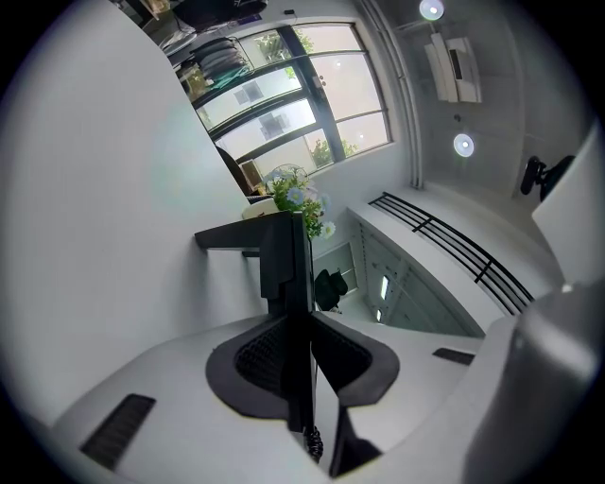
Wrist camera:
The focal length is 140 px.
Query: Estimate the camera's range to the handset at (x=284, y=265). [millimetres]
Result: About 92 millimetres.
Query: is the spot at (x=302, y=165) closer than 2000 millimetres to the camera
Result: No.
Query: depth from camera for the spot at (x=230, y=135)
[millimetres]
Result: About 2354 millimetres.
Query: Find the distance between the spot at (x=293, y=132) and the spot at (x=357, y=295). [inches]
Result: About 238.9 inches.
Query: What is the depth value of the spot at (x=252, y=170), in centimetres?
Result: About 248.2 centimetres.
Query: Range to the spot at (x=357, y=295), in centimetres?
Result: About 559.6 centimetres.
